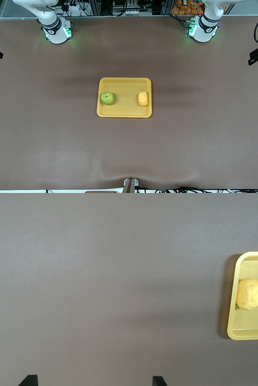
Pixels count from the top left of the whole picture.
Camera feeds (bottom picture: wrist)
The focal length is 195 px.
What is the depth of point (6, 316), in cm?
60.1
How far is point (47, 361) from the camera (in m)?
0.636
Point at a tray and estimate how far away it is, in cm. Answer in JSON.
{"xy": [232, 320], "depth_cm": 58.6}
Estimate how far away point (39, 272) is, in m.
0.568
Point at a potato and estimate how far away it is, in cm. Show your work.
Pixel: (249, 293)
Endpoints: (247, 310), (251, 278)
Size in the image = sqrt((251 - 247)^2 + (310 - 278)^2) = 32 px
Physical size ≈ 9.2 cm
Depth = focal length * physical size / size in the image = 195 * 9.2 / 32 = 56.1 cm
